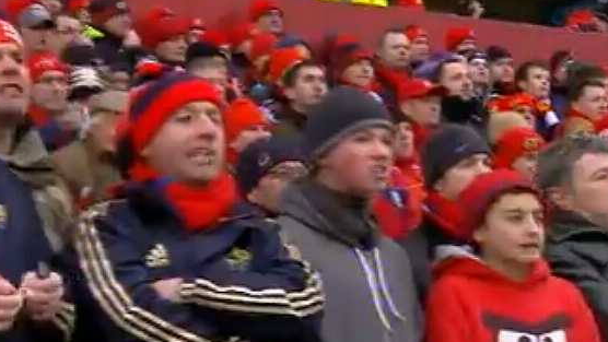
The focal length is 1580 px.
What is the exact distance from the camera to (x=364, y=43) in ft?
48.0

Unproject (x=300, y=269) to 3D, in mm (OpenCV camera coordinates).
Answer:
(-10, 258, 4142)

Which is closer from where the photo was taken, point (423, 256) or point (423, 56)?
point (423, 256)

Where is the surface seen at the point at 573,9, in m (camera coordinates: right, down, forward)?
(4.02, -2.42, 23.60)

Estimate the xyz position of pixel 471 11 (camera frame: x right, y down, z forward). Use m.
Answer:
(1.96, -1.87, 18.46)

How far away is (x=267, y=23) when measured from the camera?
524 inches

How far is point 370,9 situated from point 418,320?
1028 cm

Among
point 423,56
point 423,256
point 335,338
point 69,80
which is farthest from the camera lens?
point 423,56

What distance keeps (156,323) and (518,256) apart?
1.51 m

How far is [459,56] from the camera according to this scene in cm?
1217

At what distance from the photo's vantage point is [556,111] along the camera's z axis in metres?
12.7

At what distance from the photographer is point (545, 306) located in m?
5.02

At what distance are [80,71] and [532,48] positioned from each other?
8.76 m

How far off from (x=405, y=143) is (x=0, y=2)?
526 centimetres

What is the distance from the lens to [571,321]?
5.02 m

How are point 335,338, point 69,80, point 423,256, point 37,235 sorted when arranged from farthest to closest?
point 69,80, point 423,256, point 335,338, point 37,235

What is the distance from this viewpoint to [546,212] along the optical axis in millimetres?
5714

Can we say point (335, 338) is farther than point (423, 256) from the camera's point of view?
No

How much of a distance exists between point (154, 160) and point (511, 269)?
1368mm

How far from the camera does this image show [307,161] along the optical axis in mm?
5197

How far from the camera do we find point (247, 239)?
4189mm

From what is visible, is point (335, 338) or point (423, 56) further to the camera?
point (423, 56)

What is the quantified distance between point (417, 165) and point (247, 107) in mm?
868
